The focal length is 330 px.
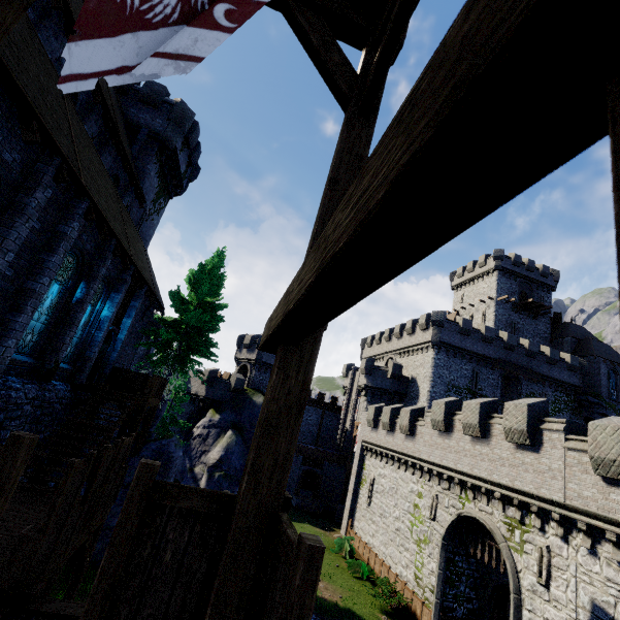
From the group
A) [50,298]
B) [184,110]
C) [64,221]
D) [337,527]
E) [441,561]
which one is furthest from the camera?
[337,527]

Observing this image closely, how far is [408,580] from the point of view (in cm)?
2087

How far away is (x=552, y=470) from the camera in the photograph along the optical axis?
13887mm

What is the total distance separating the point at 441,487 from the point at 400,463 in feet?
16.7

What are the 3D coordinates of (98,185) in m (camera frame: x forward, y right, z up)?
(12.20, -7.86, 4.64)

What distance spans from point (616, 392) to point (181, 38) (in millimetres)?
56951

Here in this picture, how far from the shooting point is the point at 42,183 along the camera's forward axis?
8.44 meters

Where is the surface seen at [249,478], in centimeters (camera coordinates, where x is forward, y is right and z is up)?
(260, -48, -132)

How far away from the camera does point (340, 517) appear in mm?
33669

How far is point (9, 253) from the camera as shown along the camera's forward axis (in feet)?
26.5

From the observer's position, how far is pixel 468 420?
18534mm

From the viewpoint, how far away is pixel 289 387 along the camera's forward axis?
2845mm

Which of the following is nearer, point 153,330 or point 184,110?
point 153,330

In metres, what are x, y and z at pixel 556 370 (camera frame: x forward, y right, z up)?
(39.36, 29.31, -7.24)

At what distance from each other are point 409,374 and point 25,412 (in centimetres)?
3642

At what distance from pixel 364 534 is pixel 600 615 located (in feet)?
60.7

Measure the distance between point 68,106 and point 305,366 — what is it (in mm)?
13138

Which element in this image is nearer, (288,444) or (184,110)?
(288,444)

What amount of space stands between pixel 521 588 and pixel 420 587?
752 centimetres

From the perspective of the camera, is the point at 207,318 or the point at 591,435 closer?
the point at 591,435

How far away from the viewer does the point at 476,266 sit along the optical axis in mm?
53067

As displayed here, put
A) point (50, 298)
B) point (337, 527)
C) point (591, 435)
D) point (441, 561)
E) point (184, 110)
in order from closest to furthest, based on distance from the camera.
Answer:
point (50, 298)
point (591, 435)
point (441, 561)
point (184, 110)
point (337, 527)

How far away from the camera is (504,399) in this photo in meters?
37.5
